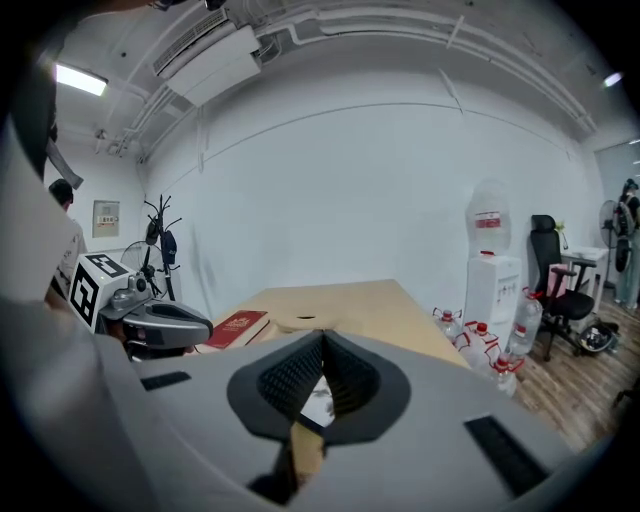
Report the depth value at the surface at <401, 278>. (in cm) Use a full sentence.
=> The surface at <401, 278> has a depth from the camera of 100.2 centimetres.
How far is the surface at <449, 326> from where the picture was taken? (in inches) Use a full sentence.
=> The surface at <449, 326> sits 30.3 inches from the camera.
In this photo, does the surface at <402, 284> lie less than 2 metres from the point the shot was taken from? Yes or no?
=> Yes
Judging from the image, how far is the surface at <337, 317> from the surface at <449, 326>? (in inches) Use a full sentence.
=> Measured point to point, the surface at <337, 317> and the surface at <449, 326> are 35.3 inches apart.
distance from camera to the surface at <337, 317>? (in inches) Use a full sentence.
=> The camera sees the surface at <337, 317> at a depth of 17.4 inches.
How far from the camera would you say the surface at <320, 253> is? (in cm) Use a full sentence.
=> The surface at <320, 253> lies at roughly 110.1 centimetres from the camera.
